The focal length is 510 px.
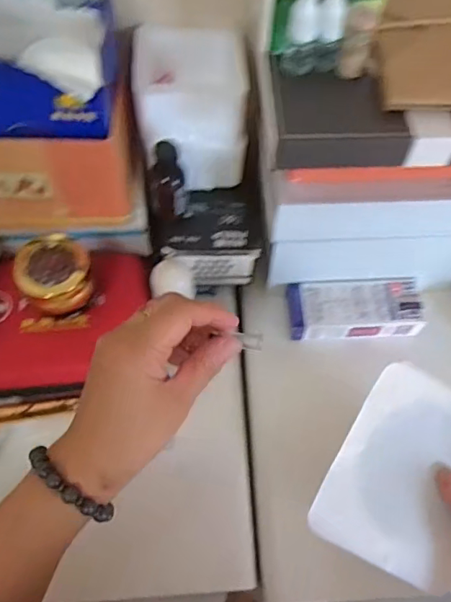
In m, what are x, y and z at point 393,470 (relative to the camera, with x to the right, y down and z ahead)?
(0.129, 0.131, 0.378)

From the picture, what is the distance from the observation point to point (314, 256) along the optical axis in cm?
50.4

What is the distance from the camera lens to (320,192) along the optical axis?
430 mm

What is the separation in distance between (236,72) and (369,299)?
0.805ft

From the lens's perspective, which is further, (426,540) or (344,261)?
(344,261)

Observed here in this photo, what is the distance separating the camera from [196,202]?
0.486m

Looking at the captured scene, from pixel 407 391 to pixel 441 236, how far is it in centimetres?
16.6

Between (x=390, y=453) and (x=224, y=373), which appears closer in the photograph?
(x=390, y=453)

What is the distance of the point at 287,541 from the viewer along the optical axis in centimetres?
43.4

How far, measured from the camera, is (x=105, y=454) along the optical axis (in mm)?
299

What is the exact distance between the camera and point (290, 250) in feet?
1.636

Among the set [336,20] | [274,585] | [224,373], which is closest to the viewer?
[336,20]

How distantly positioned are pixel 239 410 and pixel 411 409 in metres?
0.173

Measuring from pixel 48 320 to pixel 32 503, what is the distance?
7.58 inches

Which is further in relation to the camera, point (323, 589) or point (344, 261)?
point (344, 261)

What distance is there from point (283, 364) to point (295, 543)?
0.169m

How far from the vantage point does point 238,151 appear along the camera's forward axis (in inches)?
18.35

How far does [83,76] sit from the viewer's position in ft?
1.129

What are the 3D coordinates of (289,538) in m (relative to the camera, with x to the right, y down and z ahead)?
(0.057, 0.210, 0.435)

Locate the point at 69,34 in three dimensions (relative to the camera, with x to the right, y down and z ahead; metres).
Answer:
(-0.100, -0.172, 0.348)

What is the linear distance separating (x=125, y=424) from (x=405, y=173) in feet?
0.996

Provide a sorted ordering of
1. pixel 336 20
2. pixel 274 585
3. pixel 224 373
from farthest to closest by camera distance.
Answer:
pixel 224 373 → pixel 274 585 → pixel 336 20

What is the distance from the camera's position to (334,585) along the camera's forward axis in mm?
421
